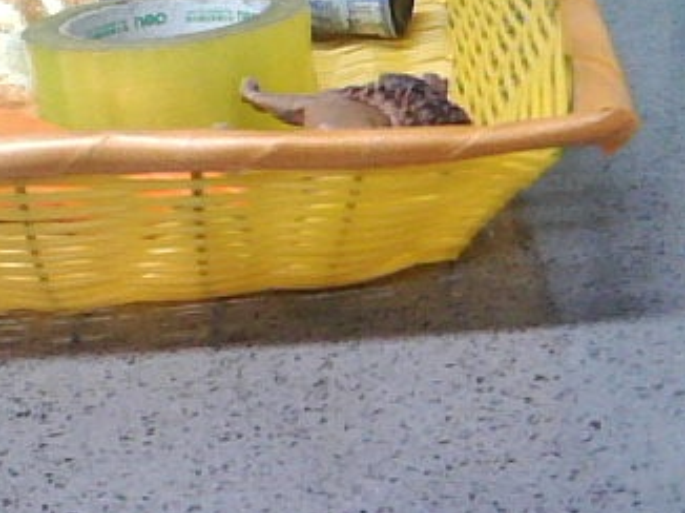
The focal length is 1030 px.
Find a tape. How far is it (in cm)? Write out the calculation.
Position in the image: (173, 53)
Edge pixels: (33, 62), (312, 55)
Span in pixels = √((312 − 33)² + (62 − 55)²) = 279 px
True span ≈ 10.4 cm
Distance from the camera = focal length × true span / span in pixels = 1030 × 10.4 / 279 = 38.4 cm
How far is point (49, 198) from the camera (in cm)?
27.8
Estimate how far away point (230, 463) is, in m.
0.25
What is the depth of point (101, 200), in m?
0.28
